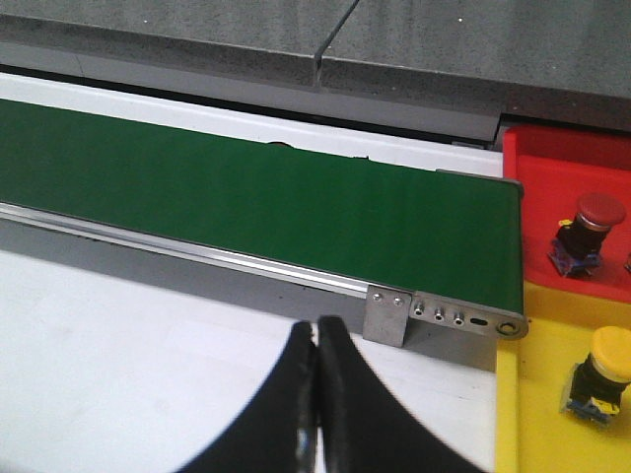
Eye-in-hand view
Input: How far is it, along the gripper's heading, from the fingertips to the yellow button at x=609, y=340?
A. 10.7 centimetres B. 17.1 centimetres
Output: B.
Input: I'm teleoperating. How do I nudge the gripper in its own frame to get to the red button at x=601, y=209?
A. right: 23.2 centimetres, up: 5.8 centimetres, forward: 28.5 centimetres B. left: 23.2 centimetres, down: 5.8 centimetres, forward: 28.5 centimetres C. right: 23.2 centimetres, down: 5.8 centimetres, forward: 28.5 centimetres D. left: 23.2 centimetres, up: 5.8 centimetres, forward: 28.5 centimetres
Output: C.
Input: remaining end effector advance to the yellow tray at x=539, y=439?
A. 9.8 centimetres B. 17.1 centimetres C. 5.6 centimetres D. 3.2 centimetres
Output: B.
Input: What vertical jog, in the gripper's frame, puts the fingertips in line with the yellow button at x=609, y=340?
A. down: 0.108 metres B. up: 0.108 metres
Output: A.
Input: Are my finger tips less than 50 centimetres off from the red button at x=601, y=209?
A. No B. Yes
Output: B.
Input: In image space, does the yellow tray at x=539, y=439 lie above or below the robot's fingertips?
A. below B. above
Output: A.
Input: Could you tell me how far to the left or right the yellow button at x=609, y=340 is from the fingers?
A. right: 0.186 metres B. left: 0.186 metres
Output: A.
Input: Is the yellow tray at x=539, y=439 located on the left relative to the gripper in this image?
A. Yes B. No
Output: B.
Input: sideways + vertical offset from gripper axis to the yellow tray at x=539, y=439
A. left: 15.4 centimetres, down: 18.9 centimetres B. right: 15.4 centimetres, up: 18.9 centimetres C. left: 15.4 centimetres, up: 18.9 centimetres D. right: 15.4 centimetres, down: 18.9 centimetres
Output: D.
